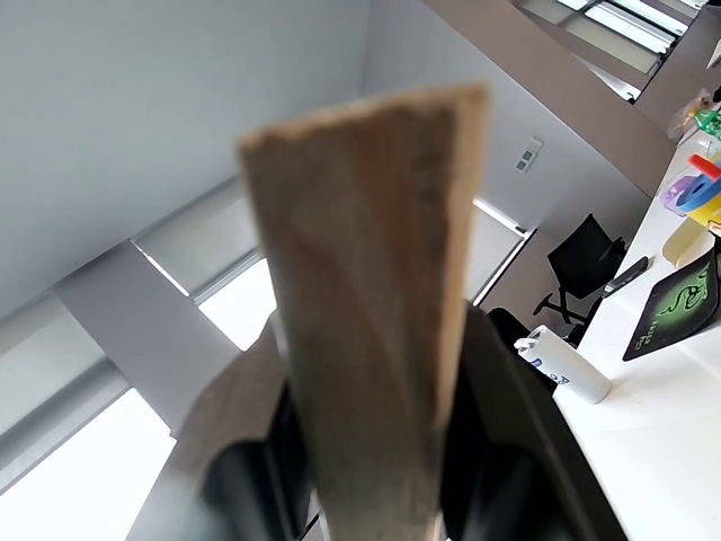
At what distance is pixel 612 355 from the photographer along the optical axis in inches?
30.95

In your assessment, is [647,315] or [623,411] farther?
[647,315]

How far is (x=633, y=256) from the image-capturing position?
1105 mm

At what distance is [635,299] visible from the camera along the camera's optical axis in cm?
88.9

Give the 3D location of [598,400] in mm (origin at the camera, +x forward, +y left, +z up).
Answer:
(699, -470, -234)

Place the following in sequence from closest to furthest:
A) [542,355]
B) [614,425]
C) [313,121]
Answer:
[313,121]
[614,425]
[542,355]

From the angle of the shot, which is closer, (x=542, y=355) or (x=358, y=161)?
(x=358, y=161)

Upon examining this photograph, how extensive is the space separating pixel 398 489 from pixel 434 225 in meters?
0.053

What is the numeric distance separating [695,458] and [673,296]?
44.7cm

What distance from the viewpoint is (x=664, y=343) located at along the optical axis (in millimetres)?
649

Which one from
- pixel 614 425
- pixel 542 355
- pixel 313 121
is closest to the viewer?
pixel 313 121

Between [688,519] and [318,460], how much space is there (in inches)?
20.56

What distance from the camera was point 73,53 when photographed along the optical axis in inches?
48.53

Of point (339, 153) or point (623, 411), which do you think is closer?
point (339, 153)

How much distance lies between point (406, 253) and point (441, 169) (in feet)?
0.041

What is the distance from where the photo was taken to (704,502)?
36.4 centimetres

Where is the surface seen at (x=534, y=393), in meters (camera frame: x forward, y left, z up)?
(0.062, -0.030, -0.019)

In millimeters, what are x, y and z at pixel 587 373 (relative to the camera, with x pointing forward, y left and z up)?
(708, -453, -181)

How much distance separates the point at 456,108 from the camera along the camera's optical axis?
4.4 cm

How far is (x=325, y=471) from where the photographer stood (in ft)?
0.218

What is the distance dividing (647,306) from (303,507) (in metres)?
0.999

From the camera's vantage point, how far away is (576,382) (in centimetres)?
71.1

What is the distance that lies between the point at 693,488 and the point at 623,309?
625 mm
